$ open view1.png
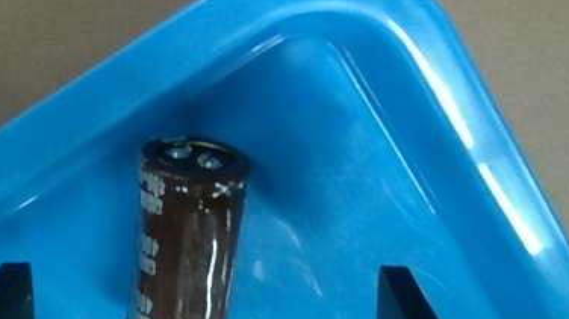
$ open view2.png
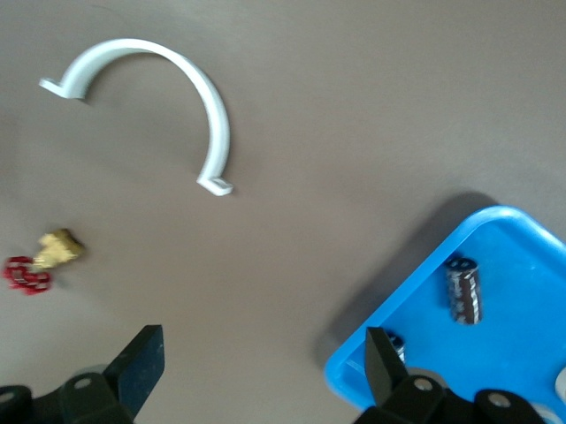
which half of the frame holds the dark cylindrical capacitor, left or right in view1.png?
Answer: left
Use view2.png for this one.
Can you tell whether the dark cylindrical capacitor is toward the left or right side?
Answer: right
